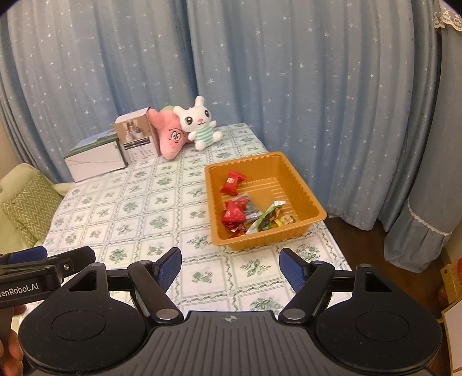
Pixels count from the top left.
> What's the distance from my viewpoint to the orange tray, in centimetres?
58.7
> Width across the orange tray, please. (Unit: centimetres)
21.5
